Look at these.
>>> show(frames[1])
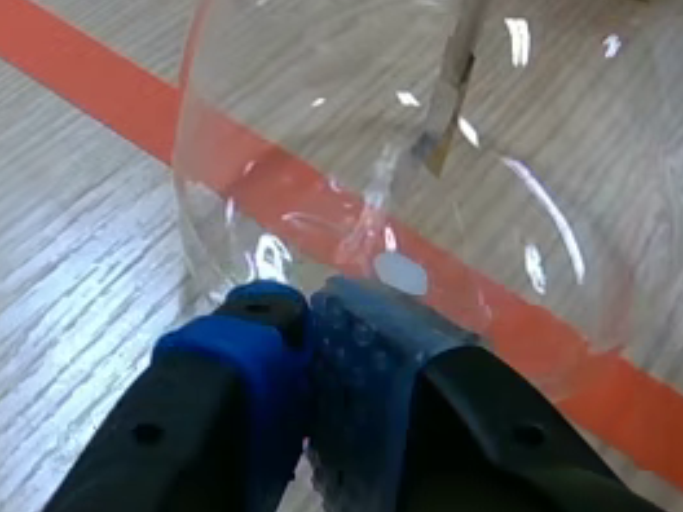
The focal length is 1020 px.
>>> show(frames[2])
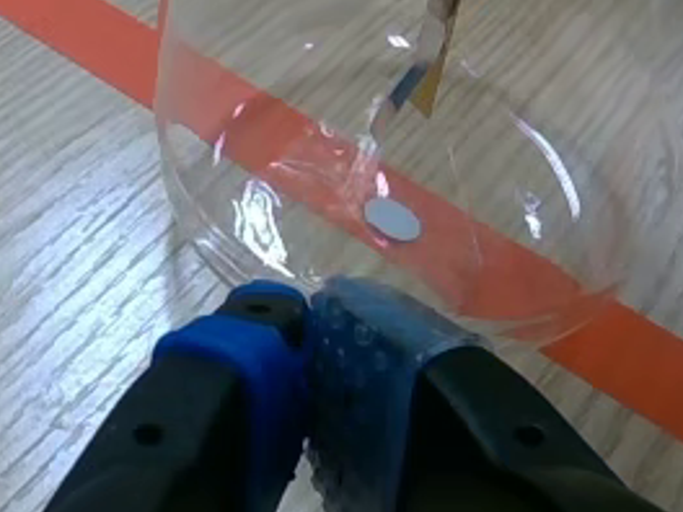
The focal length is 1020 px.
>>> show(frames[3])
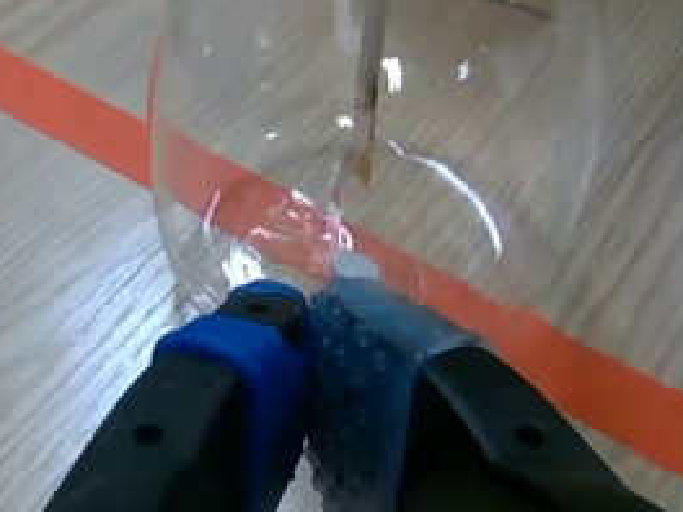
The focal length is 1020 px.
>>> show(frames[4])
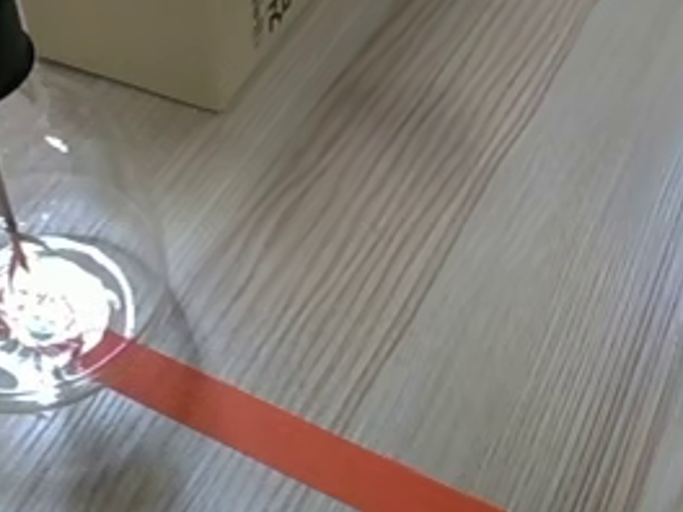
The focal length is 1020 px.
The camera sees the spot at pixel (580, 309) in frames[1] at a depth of 21.0 centimetres.
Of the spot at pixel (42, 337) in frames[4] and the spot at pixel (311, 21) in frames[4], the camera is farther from the spot at pixel (311, 21) in frames[4].
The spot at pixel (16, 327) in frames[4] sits 30.1 centimetres from the camera.
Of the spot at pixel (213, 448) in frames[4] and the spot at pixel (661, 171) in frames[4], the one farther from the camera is the spot at pixel (661, 171) in frames[4].
